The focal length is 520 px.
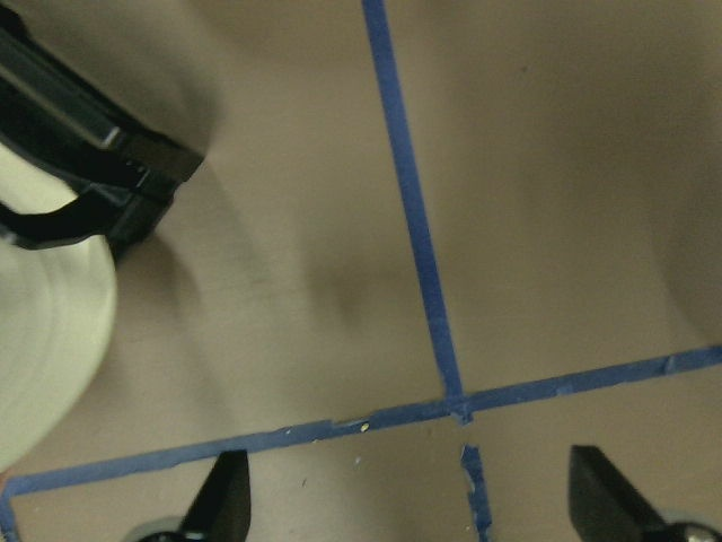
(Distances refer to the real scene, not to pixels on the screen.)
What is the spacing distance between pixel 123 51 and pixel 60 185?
0.07 m

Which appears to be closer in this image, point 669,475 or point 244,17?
point 244,17

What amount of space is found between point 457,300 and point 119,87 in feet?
0.62

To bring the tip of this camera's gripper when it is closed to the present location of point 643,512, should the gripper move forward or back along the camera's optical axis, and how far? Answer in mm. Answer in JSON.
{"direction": "back", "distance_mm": 49}

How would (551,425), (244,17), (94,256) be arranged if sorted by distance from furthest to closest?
(551,425)
(244,17)
(94,256)

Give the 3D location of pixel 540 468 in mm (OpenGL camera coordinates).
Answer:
(89, -98, -263)

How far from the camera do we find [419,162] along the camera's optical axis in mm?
246

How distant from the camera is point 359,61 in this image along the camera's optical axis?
241 millimetres

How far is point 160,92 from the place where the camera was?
0.796 ft

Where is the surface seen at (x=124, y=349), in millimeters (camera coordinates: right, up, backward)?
(-117, -37, -256)

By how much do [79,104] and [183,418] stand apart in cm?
15.5

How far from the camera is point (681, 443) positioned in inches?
10.28

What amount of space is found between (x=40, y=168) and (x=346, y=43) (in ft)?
0.47

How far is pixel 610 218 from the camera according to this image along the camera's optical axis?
0.25 m

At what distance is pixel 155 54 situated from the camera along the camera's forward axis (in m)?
0.24

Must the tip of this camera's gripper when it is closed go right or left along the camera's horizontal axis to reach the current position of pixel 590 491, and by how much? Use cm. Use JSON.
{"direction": "right", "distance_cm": 4.4}

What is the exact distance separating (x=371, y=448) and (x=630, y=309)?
0.471 feet

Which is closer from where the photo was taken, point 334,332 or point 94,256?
point 94,256

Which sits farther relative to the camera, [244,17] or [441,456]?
[441,456]

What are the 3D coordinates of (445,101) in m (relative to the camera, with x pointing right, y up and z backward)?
(0.038, 0.080, -0.243)

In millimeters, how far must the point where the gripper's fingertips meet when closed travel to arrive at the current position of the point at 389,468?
110

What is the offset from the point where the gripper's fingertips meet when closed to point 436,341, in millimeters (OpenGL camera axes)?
(23, 24, -95)

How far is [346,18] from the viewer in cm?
23.9

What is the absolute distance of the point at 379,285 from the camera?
253mm

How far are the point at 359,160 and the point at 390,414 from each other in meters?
0.12

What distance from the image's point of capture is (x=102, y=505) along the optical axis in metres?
0.27

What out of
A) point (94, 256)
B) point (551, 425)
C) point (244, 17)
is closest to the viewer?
point (94, 256)
